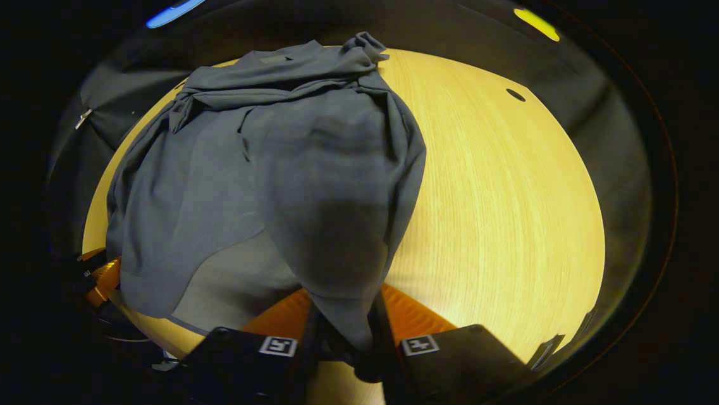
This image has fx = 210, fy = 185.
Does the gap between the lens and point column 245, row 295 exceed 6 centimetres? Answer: Yes
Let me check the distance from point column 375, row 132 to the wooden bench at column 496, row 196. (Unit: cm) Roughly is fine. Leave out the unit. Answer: 15
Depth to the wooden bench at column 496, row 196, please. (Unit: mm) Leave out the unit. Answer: 176
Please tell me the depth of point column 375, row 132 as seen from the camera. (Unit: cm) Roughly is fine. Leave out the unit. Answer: 19
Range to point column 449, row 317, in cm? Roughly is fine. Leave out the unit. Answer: 12
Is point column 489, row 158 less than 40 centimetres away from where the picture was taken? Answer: Yes
